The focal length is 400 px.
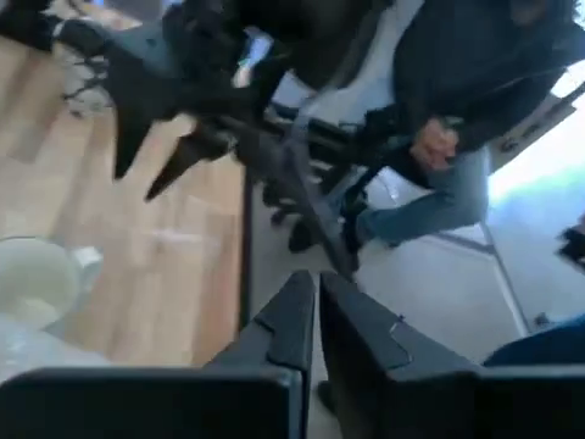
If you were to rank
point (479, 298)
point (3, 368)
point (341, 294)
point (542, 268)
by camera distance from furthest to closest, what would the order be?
point (542, 268) → point (479, 298) → point (3, 368) → point (341, 294)

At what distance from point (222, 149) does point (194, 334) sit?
0.813 feet

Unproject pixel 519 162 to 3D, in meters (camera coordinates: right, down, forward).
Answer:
(1.740, -0.434, 3.056)

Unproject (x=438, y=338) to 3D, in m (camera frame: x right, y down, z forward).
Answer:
(0.609, 0.499, 1.661)

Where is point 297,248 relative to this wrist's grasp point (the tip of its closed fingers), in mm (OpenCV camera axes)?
(14, 98, 1511)

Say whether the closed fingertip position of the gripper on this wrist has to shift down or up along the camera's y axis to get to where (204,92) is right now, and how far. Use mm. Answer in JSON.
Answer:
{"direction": "up", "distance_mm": 98}

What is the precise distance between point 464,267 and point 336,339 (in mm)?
2145

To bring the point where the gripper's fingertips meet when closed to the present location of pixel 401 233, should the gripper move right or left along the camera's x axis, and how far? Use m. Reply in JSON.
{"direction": "right", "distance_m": 0.379}

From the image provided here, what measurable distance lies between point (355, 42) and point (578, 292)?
107.28 inches

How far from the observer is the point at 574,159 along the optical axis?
3176 mm

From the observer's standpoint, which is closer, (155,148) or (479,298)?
(155,148)

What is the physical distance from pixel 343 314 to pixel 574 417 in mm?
45

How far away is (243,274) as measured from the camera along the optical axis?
0.522 meters

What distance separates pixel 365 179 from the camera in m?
1.475

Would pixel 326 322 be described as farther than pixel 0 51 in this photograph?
No

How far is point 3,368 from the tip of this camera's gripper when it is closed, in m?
0.376

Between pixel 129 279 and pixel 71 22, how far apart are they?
0.274 meters

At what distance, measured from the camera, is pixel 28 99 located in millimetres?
527

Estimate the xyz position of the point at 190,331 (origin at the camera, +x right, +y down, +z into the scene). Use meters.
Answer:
(-0.117, 0.128, 0.446)

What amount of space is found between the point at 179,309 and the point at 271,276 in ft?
3.474

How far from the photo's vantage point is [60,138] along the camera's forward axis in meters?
0.514

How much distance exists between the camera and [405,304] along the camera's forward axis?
5.570 feet

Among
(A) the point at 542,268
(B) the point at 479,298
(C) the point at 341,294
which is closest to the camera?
(C) the point at 341,294

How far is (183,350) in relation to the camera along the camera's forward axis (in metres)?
0.430

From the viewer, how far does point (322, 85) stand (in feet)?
0.814

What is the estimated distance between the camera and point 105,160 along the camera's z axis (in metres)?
0.528

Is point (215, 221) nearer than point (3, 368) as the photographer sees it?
No
